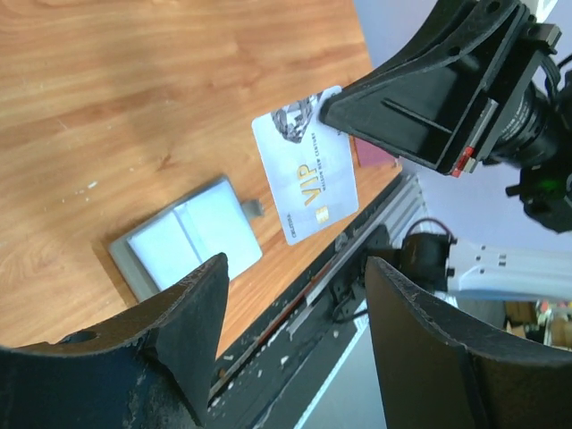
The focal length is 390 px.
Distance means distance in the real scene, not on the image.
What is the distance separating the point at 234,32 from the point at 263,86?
7.1 centimetres

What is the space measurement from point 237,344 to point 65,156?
0.254 m

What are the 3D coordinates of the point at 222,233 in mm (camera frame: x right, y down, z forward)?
(-67, 20, 408)

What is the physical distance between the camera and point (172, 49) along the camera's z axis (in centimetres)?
40.1

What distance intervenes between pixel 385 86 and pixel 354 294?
0.436m

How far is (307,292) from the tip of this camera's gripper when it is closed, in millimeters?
393

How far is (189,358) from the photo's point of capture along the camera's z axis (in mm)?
95

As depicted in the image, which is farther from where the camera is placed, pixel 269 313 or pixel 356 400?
pixel 356 400

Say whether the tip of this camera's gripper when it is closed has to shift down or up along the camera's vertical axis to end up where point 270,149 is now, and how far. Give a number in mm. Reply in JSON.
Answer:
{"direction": "up", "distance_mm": 53}

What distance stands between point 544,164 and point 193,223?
0.312 m

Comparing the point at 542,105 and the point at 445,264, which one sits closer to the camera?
the point at 542,105

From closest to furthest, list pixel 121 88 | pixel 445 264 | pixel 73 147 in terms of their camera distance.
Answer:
pixel 73 147 < pixel 121 88 < pixel 445 264

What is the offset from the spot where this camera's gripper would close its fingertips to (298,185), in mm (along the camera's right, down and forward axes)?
(3, -36, 73)

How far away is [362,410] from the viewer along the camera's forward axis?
0.597 m

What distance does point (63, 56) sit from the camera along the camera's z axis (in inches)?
12.63

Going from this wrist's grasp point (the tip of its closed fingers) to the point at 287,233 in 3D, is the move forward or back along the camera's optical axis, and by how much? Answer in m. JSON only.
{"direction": "forward", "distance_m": 0.087}

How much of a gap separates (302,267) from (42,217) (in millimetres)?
315

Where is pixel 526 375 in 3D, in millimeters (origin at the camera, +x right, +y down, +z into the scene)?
(29, 19, 45)

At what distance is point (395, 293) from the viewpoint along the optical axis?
0.339 ft

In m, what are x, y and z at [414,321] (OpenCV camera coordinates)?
(0.029, 0.024, 0.086)

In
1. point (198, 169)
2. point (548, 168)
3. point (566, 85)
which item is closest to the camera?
point (566, 85)

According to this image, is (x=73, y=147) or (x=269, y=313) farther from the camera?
(x=269, y=313)

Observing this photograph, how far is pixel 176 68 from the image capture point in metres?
0.402

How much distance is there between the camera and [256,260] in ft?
1.426

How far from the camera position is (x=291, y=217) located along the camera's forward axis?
0.760 ft

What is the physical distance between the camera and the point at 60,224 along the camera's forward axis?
0.308m

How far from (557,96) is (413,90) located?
0.408 feet
